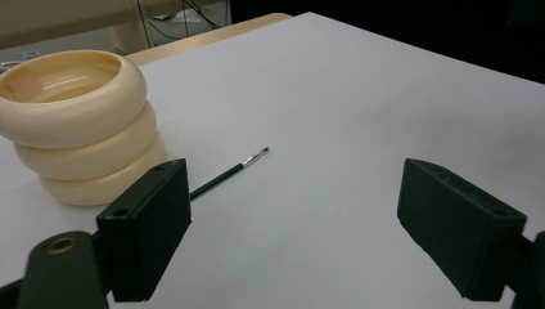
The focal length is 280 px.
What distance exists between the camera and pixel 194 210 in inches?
9.60

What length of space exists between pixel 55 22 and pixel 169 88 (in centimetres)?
136.4

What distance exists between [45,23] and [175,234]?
1.69 m

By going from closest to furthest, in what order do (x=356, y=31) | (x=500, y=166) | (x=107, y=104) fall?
1. (x=107, y=104)
2. (x=500, y=166)
3. (x=356, y=31)

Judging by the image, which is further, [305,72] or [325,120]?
[305,72]

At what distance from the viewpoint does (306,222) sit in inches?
9.50

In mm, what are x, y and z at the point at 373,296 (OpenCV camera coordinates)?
(72, 101, 198)

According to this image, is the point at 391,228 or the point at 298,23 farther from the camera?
the point at 298,23

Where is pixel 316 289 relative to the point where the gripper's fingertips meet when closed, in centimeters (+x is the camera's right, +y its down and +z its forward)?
(2.2, 8.9, 8.7)

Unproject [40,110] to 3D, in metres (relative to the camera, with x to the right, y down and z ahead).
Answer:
(-0.147, -0.028, 0.175)

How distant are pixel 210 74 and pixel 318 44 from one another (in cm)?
21.7

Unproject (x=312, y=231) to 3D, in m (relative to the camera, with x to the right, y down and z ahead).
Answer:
(0.034, 0.064, 0.235)

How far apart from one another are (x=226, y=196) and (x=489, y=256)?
0.22 meters

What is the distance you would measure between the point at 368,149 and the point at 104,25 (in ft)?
5.33

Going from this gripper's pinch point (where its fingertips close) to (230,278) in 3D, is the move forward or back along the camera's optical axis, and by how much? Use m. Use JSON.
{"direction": "forward", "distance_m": 0.088}

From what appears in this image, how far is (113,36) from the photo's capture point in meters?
1.87

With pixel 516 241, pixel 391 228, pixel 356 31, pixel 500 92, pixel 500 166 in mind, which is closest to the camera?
pixel 516 241

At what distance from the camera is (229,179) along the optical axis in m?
0.27

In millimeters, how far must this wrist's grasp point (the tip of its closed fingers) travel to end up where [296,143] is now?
204

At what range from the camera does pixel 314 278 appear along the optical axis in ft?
0.67

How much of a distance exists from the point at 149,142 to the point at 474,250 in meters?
0.23

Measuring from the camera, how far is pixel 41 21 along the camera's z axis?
1.26 m

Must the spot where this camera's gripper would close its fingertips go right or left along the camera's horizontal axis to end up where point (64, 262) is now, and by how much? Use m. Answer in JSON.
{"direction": "left", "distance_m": 0.052}

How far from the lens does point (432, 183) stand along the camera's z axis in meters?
0.08

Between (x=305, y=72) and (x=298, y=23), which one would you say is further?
(x=298, y=23)

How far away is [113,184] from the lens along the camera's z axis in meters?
0.22

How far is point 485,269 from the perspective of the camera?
0.06 meters
